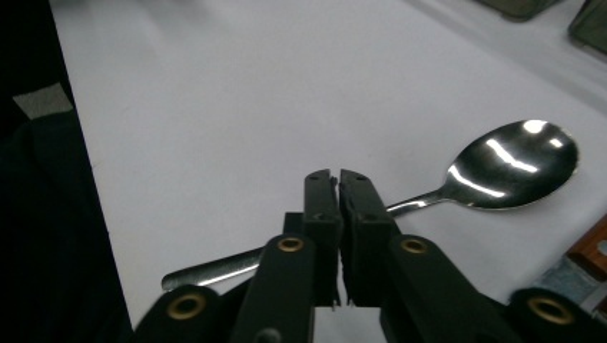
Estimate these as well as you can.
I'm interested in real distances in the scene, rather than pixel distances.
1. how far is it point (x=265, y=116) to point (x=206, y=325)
0.147 meters
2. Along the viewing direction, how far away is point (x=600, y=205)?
Close to 0.128 meters.
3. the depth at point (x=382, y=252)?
Looks like 0.069 meters.
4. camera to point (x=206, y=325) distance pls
I'd estimate 0.049 meters.
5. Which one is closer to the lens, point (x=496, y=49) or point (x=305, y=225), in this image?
Point (x=305, y=225).
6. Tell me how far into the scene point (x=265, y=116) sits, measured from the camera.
Point (x=265, y=116) sits about 0.185 meters away.
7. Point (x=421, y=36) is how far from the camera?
Depth: 0.198 meters.
